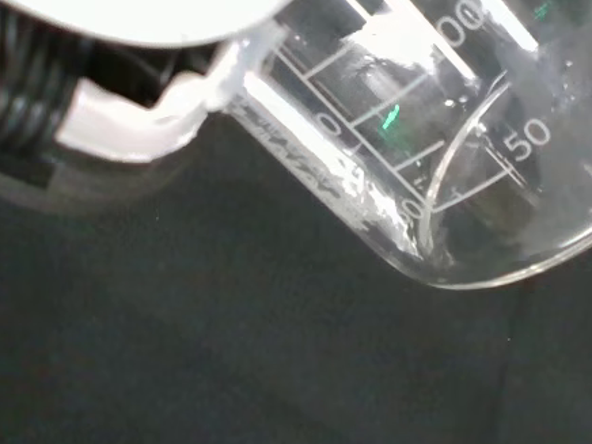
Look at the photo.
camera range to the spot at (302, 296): 10.9 inches.
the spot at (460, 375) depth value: 12.1 inches.
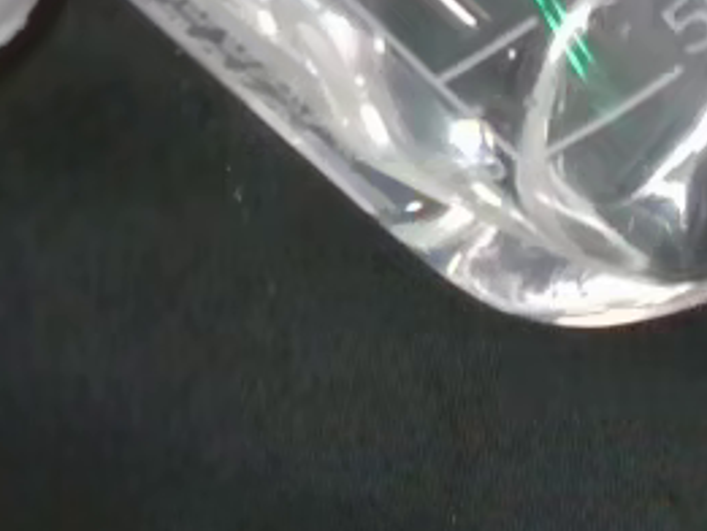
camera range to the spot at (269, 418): 9.0 inches.
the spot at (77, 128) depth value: 9.7 inches.
